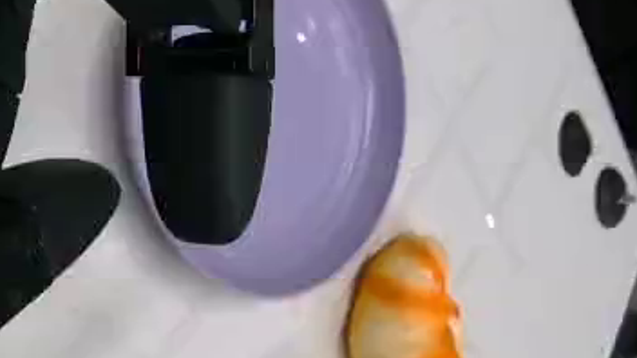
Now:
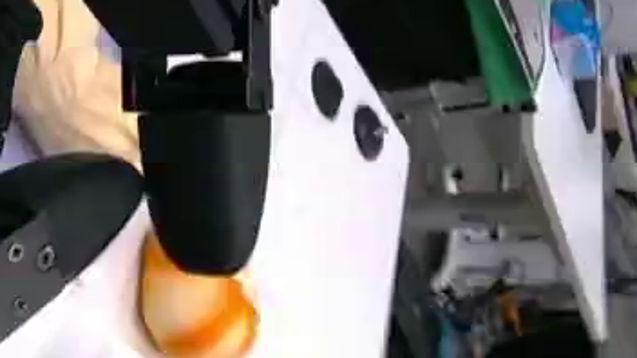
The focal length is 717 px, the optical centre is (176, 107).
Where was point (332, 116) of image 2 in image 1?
[574, 173]
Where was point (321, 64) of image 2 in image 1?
[573, 116]
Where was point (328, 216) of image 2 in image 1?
[551, 280]
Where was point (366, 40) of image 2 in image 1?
[618, 92]
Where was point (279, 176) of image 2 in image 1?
[508, 228]
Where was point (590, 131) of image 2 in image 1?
out of view
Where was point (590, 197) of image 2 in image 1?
out of view
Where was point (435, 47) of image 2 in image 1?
out of view
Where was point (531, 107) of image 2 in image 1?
out of view
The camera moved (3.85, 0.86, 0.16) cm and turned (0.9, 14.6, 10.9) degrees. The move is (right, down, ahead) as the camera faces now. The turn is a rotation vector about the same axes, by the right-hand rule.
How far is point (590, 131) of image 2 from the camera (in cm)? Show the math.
Same point in image 1: out of view, so can't triangulate
Depth by eye ≈ 142.1 cm
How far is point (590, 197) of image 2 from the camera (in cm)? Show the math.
Same point in image 1: out of view, so can't triangulate
Depth by eye ≈ 134.0 cm
